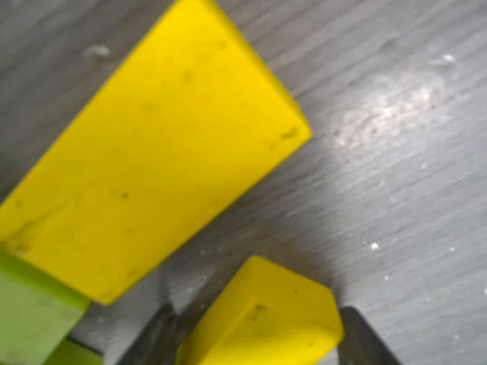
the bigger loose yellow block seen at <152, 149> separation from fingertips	7.0 cm
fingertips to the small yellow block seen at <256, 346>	1.9 cm
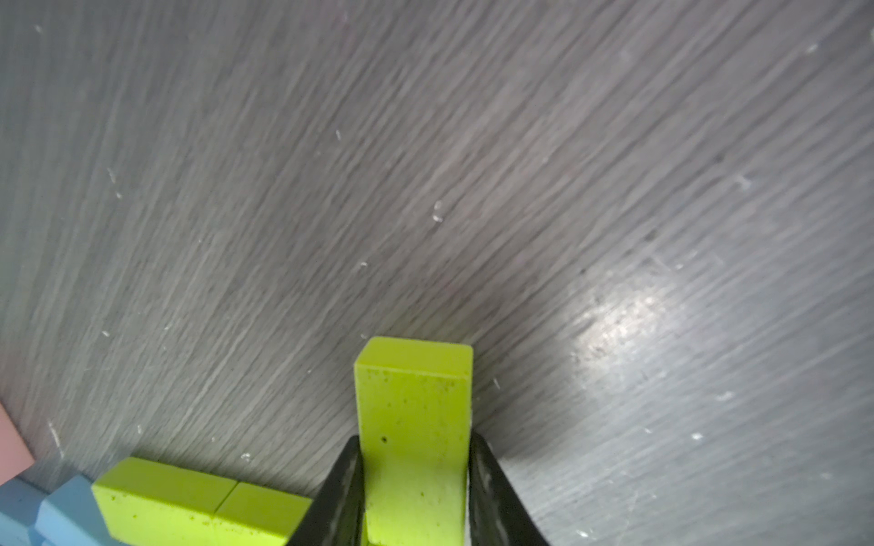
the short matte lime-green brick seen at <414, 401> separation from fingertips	3.0 cm
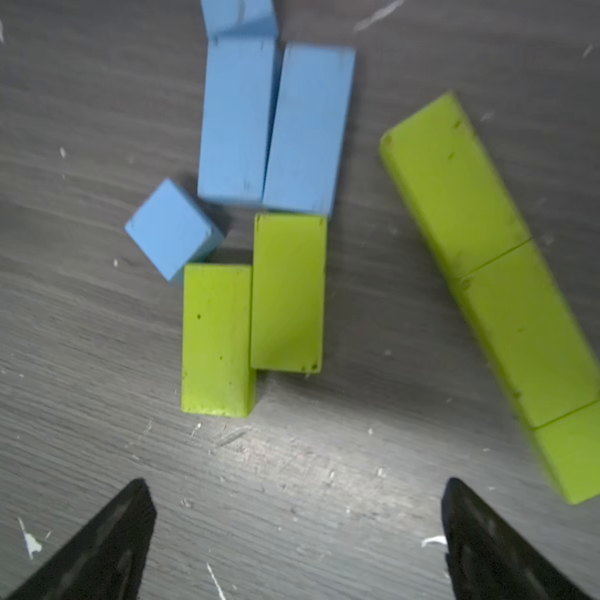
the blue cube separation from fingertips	10.9 cm
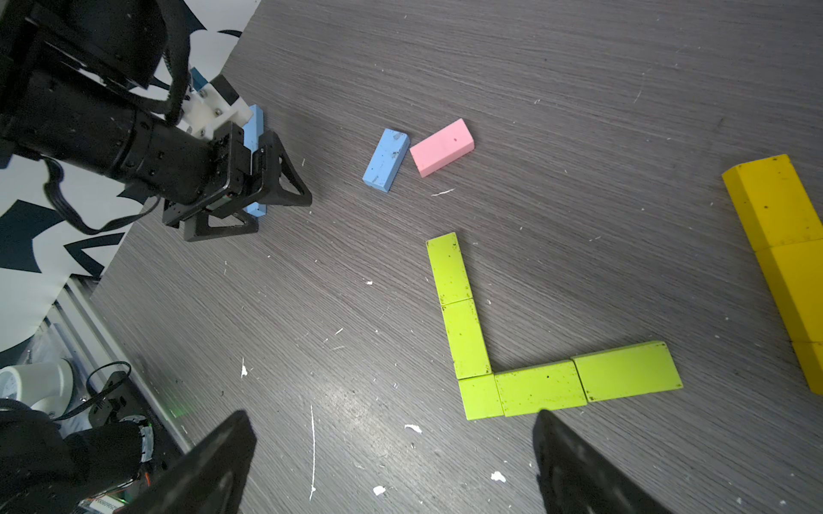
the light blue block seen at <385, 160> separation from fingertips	26.6 cm
